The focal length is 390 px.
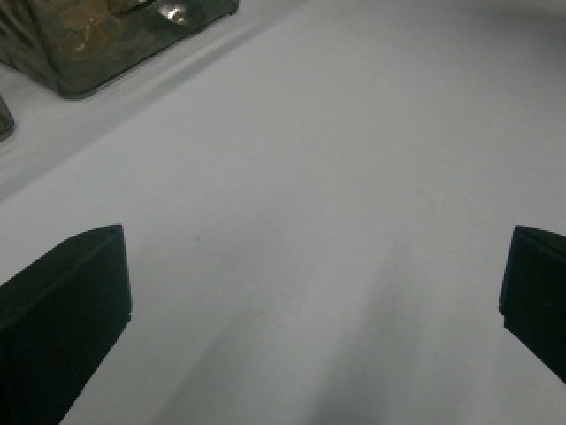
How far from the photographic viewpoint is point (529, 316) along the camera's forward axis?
0.077 metres

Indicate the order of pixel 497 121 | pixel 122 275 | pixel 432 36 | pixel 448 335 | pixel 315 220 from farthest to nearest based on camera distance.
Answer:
pixel 432 36, pixel 497 121, pixel 315 220, pixel 448 335, pixel 122 275

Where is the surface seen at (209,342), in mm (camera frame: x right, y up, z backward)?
(-25, -44, -130)

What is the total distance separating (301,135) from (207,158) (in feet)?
0.169

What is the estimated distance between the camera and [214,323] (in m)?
0.135

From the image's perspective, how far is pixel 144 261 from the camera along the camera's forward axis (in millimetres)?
146

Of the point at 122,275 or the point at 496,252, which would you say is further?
the point at 496,252

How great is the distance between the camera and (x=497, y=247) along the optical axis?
17.2cm

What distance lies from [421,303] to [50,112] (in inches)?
7.71

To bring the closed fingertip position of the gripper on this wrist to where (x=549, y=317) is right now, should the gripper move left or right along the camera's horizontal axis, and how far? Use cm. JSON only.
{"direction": "right", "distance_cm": 4.2}

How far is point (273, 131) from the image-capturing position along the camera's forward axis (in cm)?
20.2

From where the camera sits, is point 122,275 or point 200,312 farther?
point 200,312

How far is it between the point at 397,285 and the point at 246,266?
2.38 inches

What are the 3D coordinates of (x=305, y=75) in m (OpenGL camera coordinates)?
(0.014, 0.086, -0.239)

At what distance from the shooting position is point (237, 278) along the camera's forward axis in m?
0.147

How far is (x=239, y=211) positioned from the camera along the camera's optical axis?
6.56 inches

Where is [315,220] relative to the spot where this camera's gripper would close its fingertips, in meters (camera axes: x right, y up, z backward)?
(0.006, 0.004, -0.055)

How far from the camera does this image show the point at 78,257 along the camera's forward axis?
68mm

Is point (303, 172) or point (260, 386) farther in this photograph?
point (303, 172)

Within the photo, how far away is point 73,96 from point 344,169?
0.144m

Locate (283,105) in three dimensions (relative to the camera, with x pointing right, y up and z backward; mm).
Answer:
(0, 61, -218)

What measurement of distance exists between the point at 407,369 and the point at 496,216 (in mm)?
94

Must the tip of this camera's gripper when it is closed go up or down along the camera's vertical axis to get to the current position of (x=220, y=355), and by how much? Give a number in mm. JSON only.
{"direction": "down", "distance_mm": 40}

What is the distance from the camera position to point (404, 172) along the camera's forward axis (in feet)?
0.640

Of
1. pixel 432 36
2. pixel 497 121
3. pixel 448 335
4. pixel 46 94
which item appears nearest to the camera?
pixel 448 335

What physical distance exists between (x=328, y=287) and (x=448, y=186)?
0.089m

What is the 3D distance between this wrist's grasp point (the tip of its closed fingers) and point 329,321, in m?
0.043
